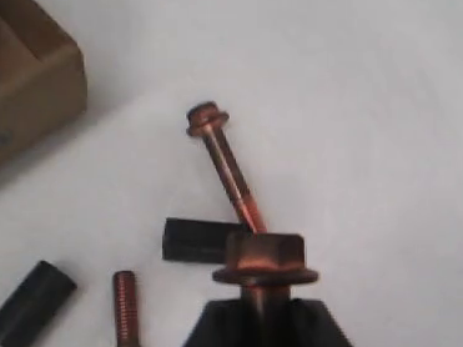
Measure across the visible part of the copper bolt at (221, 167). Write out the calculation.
Physical size ≈ 4.9 cm
Edge pixels: (201, 105), (239, 219)
Size in pixels = sqrt((239 - 201)^2 + (219 - 105)^2) = 120 px
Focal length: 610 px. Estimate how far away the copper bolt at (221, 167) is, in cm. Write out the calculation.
Depth = focal length * physical size / size in pixels = 610 * 4.9 / 120 = 24.9 cm
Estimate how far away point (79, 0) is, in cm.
26.8
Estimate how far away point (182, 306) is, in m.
0.24
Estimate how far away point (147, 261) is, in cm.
24.5
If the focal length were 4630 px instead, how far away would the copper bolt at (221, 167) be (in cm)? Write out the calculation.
Depth = focal length * physical size / size in pixels = 4630 * 4.9 / 120 = 189.1 cm
